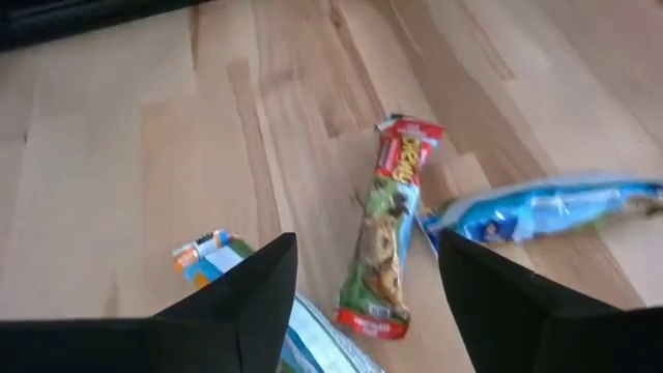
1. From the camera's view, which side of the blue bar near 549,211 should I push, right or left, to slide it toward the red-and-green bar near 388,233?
Right.
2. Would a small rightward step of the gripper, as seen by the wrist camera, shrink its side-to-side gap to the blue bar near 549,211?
Yes.
